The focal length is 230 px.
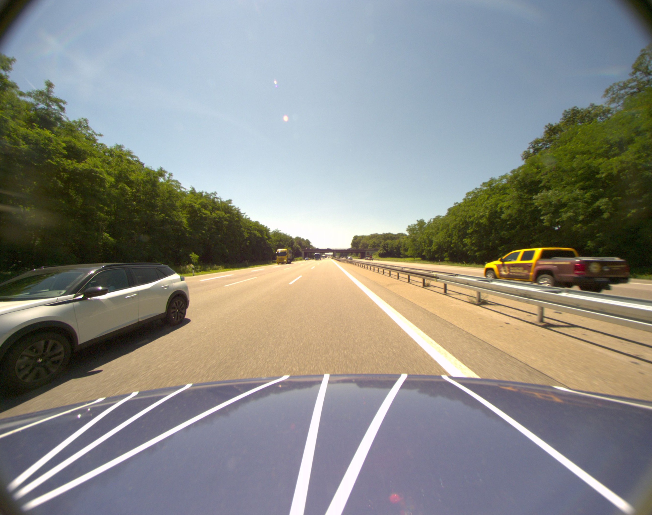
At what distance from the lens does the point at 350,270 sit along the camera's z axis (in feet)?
80.8

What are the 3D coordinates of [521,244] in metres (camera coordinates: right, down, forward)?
(28.16, -2.27, 33.27)

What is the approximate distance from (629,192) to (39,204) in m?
45.4

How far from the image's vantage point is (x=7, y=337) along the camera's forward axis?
2.70m

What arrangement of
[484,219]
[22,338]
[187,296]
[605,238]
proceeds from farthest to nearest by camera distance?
[484,219] > [605,238] > [187,296] > [22,338]

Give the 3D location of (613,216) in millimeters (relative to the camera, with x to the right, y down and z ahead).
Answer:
(26758, -4093, 21384)

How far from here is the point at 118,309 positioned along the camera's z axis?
4003 millimetres

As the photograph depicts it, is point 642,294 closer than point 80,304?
No

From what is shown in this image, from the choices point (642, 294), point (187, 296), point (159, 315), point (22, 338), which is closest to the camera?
point (22, 338)

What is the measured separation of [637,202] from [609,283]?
70.5ft

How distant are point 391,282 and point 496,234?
32869 millimetres

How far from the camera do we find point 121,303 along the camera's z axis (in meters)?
4.10

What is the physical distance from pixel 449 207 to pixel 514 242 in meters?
15.6

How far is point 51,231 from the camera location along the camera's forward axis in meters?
17.5

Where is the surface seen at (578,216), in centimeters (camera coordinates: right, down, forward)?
(2614, -453, 2377)

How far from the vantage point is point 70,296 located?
183 inches

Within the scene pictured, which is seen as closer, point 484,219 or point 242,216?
point 484,219

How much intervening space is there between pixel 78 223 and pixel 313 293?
25062 millimetres

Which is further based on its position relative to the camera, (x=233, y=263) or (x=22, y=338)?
(x=233, y=263)

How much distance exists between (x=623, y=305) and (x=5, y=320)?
14450 mm

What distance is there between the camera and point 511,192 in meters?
33.5

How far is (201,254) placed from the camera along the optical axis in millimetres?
37264

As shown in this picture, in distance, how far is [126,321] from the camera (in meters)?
4.14
